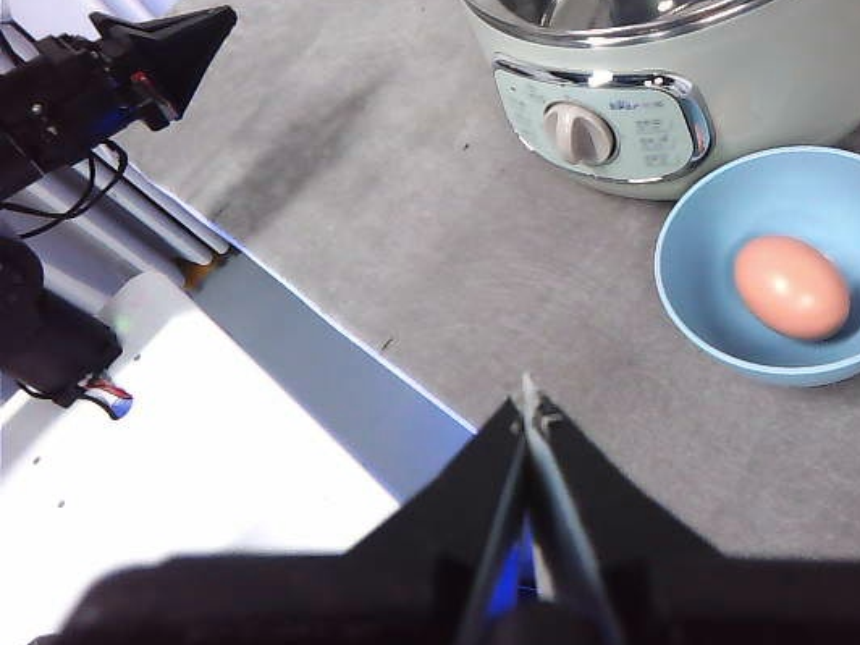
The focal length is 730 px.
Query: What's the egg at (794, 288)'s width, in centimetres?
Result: 4.2
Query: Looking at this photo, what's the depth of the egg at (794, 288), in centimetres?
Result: 33.3
